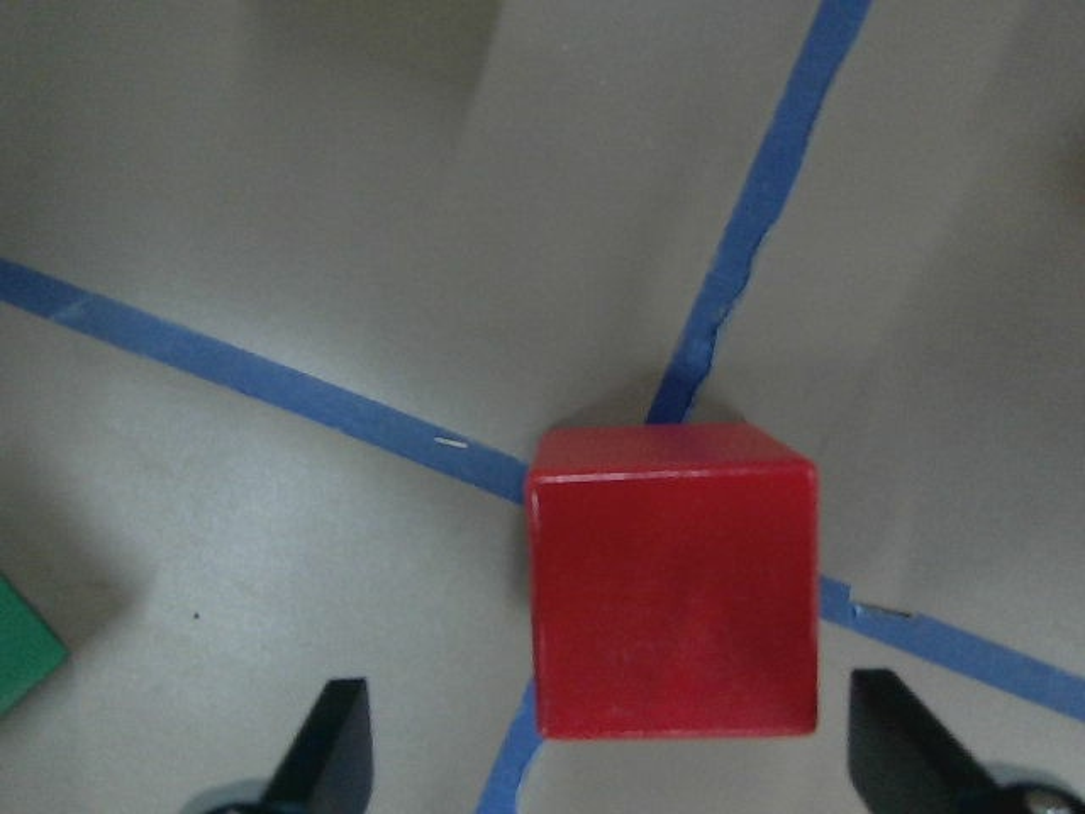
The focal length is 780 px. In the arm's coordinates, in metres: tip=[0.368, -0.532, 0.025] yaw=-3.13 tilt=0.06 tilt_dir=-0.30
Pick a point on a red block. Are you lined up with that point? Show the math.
Red block: at (675, 533)
Where the gripper would land: (605, 696)
Offset right in the image ≈ 0.011 m
Offset up in the image ≈ 0.039 m
Image right, in the arm's axes = (cos(yaw), sin(yaw)) = (cos(-3.13), sin(-3.13)) = (-1.000, -0.012)
Image up, in the arm's axes = (-sin(yaw), cos(yaw)) = (0.012, -1.000)
Move = offset right × image right + offset up × image up = 0.011 × (-1.000, -0.012) + 0.039 × (0.012, -1.000) = (-0.011, -0.039) m
Goal = tip + move = (0.368, -0.532) + (-0.011, -0.039) = (0.357, -0.571) m
Distance to move = √((-0.011)² + (-0.039)²) = 0.041 m
Lined up (within 0.02 m)? 0.041 ≥ 0.02, so no
